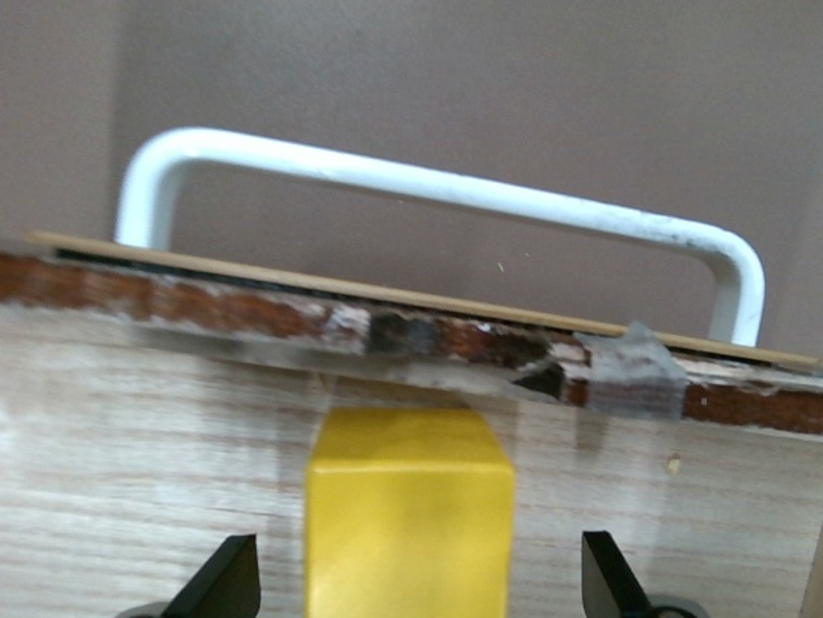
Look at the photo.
<question>Poking the white bar handle so it drifts away from the yellow block located at (x=411, y=492): right or left side, as the camera sees it?</question>
<answer>Right</answer>
<question>For someone being photographed and looking back at this camera, is the white bar handle on their right or left?</question>
<answer>Right</answer>
